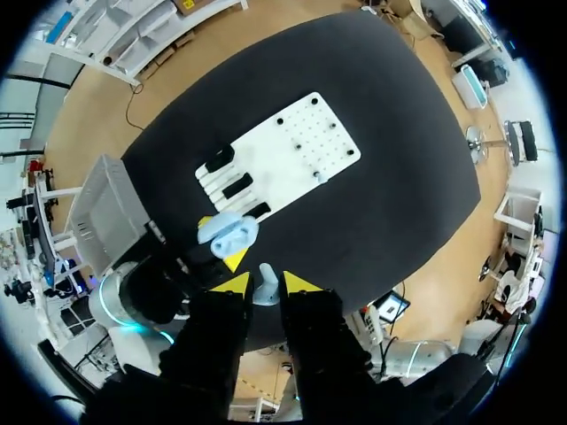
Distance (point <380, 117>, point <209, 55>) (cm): 133.9
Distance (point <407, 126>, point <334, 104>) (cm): 17.6
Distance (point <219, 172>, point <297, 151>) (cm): 15.4
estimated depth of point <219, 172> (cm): 35.3
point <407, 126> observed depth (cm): 30.6
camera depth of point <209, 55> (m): 0.984
